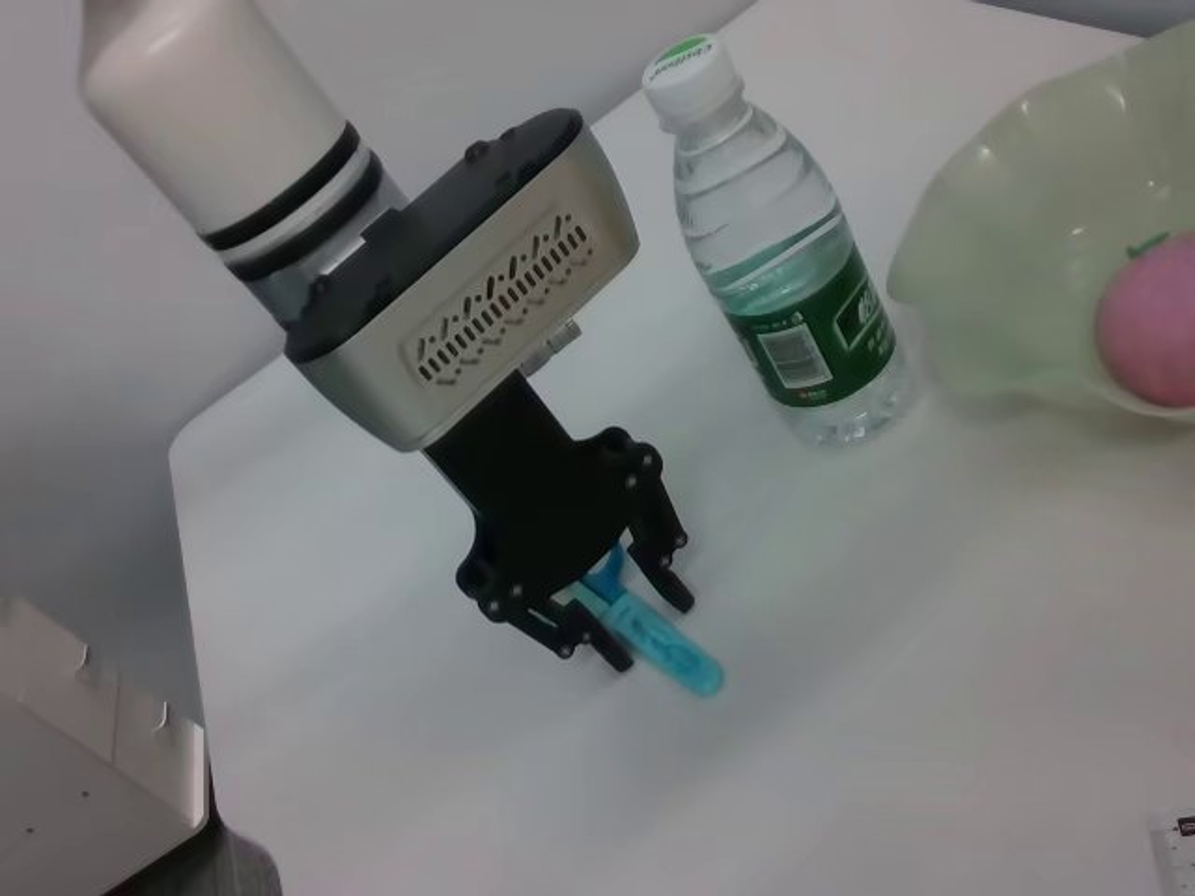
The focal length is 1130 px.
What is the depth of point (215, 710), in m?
0.57
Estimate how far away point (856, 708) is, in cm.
39.5
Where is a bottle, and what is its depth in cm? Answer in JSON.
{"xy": [783, 252], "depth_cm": 42.5}
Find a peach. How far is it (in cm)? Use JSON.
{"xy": [1149, 331], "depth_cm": 38.8}
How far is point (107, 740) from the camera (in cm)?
160.5
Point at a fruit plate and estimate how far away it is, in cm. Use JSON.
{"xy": [1009, 245], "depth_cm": 48.3}
